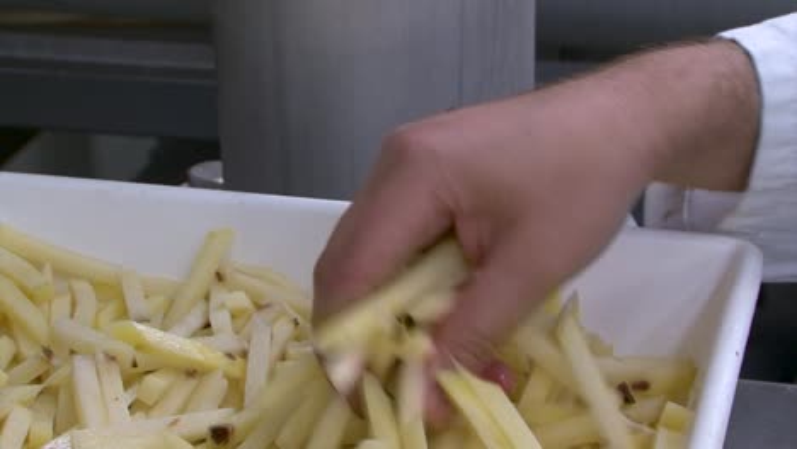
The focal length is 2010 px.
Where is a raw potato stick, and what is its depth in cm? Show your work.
Location: (394, 296)
Edge pixels: (317, 346), (462, 254)
Size in pixels = sqrt((462 - 317)^2 + (346 - 254)^2) = 172 px
Actual size: about 6.0 cm
Distance = focal length * actual size / size in pixels = 2010 * 6.0 / 172 = 70.1 cm
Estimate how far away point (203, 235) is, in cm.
86.9
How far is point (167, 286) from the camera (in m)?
0.863
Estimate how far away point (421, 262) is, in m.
0.722
